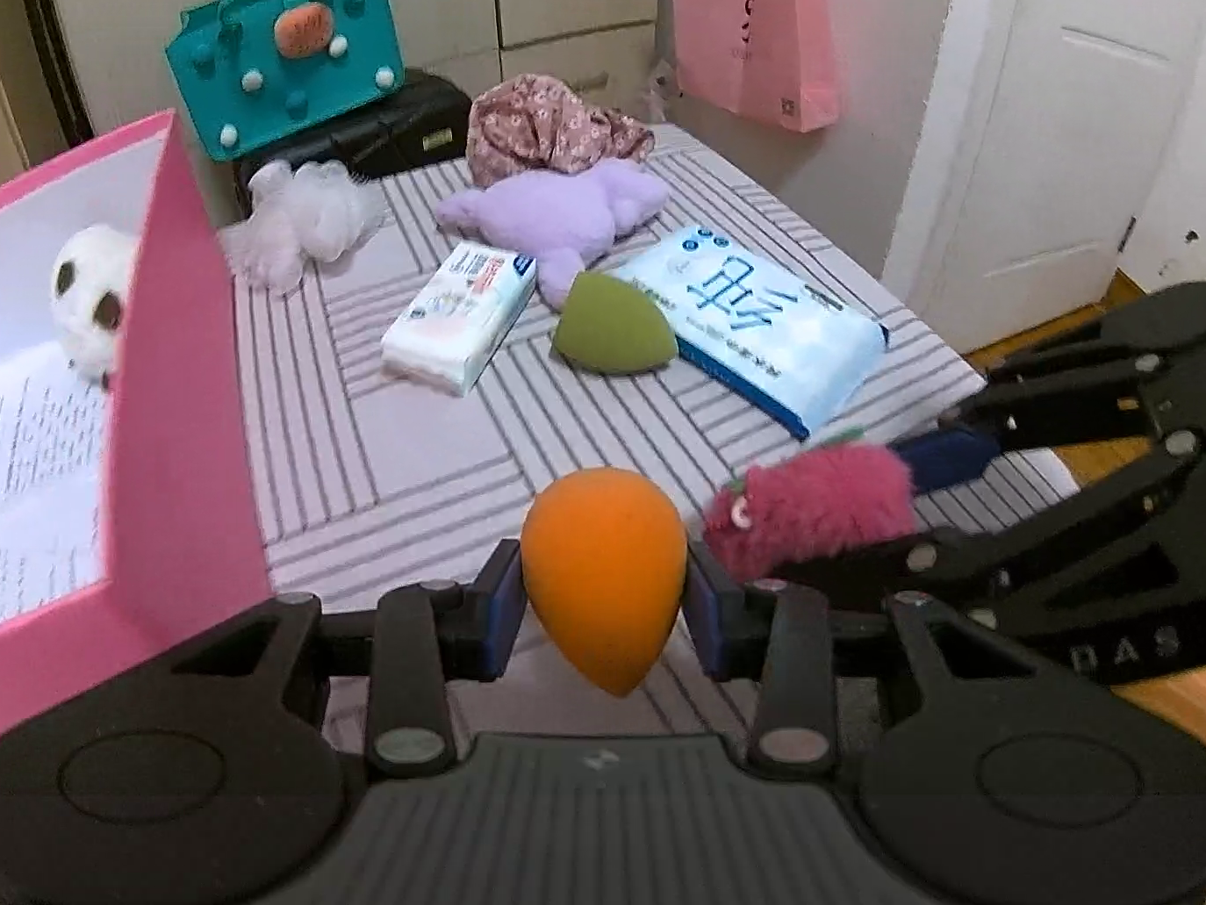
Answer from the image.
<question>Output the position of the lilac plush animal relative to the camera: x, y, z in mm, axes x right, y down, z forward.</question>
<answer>(-20, -93, 309)</answer>
